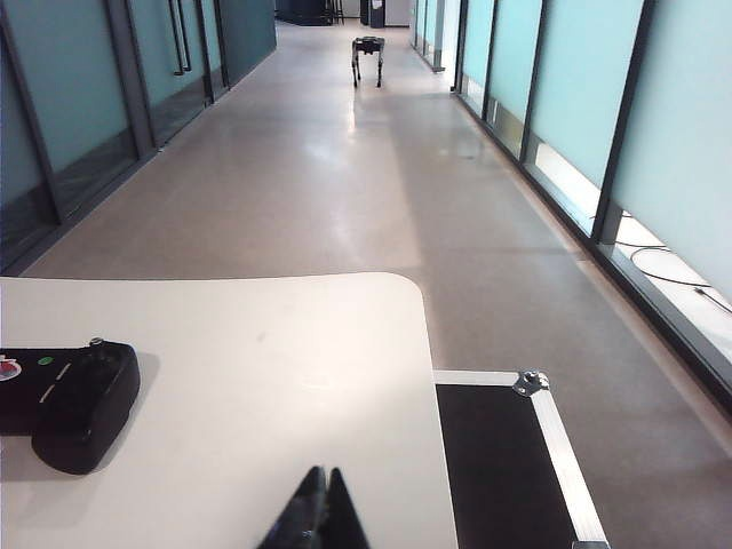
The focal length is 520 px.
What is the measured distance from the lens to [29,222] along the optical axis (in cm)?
216.6

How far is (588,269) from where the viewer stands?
217.1 centimetres

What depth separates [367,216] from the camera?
8.604 ft

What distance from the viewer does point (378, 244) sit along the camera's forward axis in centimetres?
234.0

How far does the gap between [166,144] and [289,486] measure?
12.340ft

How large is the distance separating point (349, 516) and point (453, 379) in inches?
25.36

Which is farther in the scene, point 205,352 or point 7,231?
point 7,231

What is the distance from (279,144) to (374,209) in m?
1.35

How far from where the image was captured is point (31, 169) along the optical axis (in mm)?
2161

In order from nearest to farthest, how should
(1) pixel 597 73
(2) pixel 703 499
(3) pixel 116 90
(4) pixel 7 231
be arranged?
(2) pixel 703 499 → (4) pixel 7 231 → (1) pixel 597 73 → (3) pixel 116 90

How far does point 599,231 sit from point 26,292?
7.135 feet

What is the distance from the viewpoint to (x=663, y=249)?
86.87 inches

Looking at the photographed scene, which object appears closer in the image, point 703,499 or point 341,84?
point 703,499

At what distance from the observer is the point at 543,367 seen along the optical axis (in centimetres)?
159.7

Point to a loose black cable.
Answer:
(673, 280)

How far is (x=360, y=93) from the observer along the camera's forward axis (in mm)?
5253

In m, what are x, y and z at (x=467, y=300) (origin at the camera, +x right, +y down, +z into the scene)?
(0.352, 0.101, 1.934)

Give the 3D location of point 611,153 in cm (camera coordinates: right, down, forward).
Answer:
(95.6, -47.8, 209.5)
